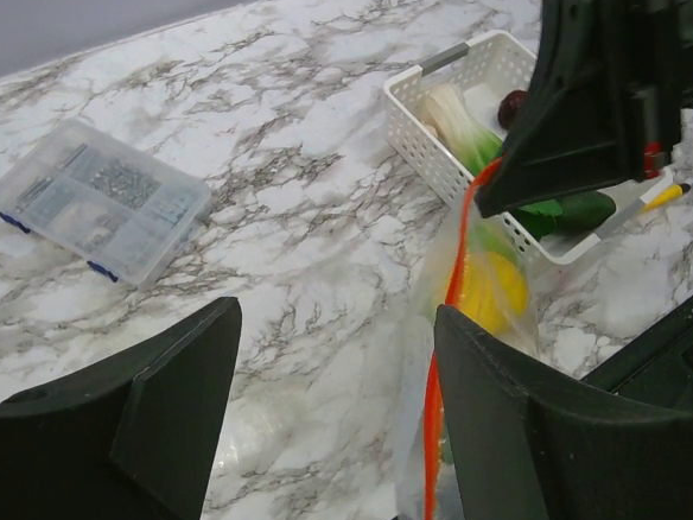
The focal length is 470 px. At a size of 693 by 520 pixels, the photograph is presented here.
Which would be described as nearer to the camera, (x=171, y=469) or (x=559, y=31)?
(x=171, y=469)

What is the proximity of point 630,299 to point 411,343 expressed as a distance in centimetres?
27.2

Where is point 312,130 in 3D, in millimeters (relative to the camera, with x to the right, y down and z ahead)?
(-45, -172, 616)

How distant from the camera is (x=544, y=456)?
60 millimetres

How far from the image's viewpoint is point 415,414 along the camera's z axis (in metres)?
0.463

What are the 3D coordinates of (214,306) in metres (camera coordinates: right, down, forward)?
(-0.038, 0.013, 0.134)

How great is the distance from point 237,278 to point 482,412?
1.475ft

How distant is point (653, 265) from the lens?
0.560 meters

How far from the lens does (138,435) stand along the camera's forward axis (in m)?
0.081

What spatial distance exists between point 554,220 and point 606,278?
0.109 m

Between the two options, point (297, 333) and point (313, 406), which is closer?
point (313, 406)

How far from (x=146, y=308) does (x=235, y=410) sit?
0.146 metres

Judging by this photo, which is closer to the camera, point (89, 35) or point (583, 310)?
point (583, 310)

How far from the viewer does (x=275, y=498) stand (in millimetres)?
423

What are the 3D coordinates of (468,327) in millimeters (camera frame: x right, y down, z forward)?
(31, 17, 118)

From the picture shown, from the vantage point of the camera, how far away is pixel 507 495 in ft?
0.246

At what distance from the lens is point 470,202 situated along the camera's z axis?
0.884ft

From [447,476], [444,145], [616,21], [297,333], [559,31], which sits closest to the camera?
[616,21]

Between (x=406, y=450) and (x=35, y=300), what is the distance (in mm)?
413

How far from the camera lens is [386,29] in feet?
2.353

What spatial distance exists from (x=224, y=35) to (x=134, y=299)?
42.5 centimetres

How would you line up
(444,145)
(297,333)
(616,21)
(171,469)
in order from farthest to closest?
(444,145), (297,333), (616,21), (171,469)

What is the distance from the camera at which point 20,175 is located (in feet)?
1.669
